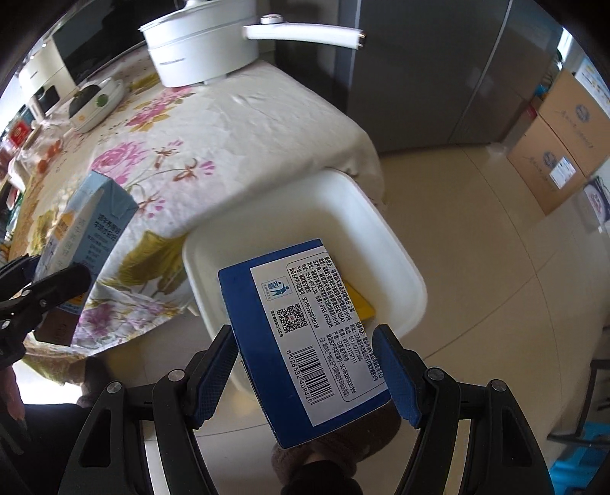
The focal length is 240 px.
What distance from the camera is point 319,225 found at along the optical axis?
381mm

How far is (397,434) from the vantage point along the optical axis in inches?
15.42

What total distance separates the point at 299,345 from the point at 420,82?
57.4 cm

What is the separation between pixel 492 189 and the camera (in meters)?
0.599

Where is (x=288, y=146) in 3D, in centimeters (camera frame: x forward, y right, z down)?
(23.1, -1.9, -13.2)

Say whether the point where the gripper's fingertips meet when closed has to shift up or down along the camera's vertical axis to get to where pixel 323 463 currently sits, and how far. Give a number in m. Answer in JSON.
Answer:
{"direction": "down", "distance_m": 0.281}

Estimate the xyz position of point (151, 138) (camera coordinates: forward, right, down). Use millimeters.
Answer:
(256, -233, -194)

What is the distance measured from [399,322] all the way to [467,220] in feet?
1.714

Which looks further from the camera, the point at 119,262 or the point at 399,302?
the point at 399,302

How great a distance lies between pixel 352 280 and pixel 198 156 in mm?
312

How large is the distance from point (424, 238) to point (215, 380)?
1.884 ft

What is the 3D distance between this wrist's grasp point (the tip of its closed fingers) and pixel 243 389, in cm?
12.2

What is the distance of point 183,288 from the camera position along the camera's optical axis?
313 mm

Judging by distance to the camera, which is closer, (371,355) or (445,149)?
(371,355)

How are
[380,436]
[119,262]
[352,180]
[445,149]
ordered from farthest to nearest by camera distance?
[445,149] > [380,436] > [352,180] > [119,262]

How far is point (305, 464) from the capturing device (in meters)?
0.291

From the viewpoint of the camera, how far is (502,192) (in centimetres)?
59.7

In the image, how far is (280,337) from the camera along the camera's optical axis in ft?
0.324

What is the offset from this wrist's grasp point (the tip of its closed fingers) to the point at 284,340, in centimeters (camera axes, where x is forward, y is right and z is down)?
(-3.1, -1.1, -0.5)

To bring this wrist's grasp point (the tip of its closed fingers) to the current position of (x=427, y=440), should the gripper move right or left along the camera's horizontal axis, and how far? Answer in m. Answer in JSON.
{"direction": "right", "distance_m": 0.032}

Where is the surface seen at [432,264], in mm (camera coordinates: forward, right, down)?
(513, 305, -8)

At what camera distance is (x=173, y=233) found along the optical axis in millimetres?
204

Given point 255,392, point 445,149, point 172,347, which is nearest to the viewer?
point 255,392

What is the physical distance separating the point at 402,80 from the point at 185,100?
429 mm

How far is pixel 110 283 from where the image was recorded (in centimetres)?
19.6

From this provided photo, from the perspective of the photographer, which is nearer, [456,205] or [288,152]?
[288,152]

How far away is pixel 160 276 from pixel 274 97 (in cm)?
29.5
